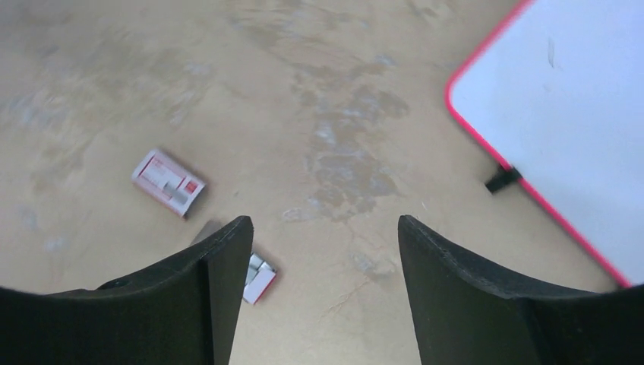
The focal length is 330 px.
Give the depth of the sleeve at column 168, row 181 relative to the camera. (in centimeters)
32.1 centimeters.
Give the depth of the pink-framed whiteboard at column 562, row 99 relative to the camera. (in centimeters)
25.3 centimeters.
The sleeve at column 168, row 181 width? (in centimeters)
4.0 centimeters.
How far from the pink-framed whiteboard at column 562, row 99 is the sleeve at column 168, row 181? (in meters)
0.351 meters.
